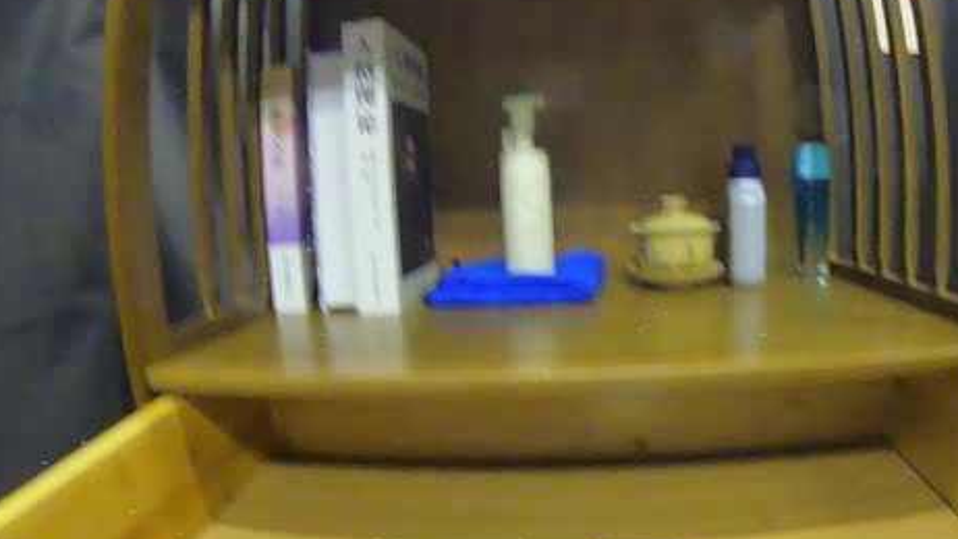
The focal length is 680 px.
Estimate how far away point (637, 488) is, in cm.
44.0
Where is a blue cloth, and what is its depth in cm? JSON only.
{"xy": [471, 287], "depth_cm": 56.1}
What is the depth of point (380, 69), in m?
0.500
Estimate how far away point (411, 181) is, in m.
0.587
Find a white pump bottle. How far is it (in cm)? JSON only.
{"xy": [527, 162], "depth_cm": 57.7}
